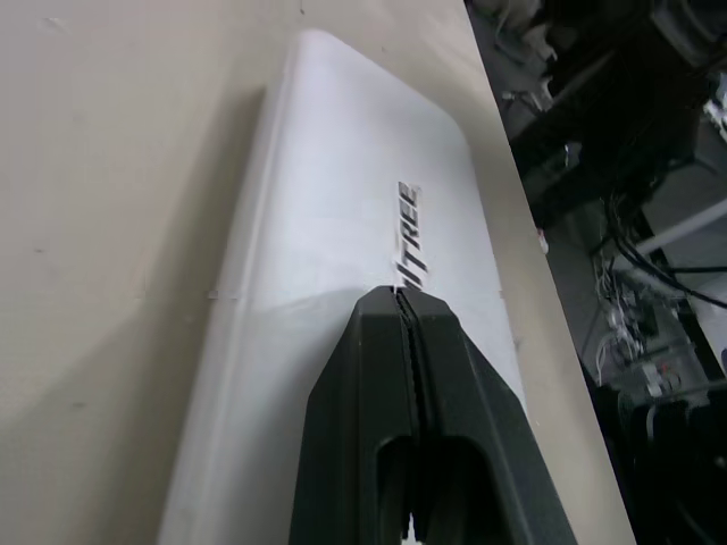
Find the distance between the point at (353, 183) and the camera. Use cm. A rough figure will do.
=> ~12 cm.
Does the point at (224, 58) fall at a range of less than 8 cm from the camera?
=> No.
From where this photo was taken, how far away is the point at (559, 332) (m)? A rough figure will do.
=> ~0.21 m.
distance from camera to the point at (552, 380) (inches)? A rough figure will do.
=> ~7 in.
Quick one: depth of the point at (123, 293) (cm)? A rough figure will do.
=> ~10 cm.
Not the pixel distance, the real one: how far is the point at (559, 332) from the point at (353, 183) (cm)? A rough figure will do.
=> ~14 cm.
